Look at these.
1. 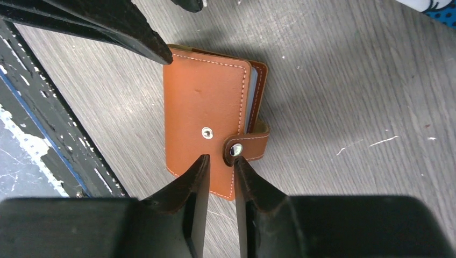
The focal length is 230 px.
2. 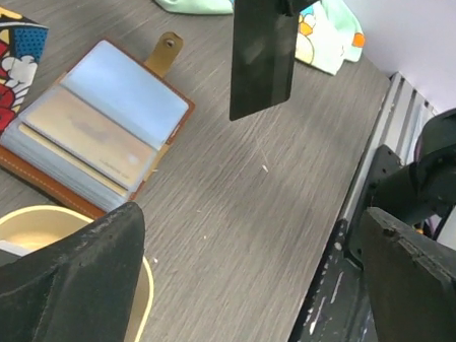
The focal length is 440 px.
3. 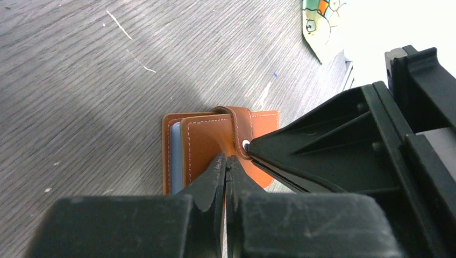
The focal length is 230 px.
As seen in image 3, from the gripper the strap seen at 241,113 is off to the right.
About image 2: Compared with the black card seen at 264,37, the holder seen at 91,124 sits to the left in the photo.
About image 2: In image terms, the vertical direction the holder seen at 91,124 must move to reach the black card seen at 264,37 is up.
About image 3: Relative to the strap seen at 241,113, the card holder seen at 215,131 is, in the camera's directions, 0.017 m to the left, 0.012 m down and 0.016 m back.
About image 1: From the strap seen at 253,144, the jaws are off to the left as seen in the photo.
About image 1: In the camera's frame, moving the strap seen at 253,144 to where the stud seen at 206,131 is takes 0.032 m to the left, 0.008 m up and 0.006 m forward.
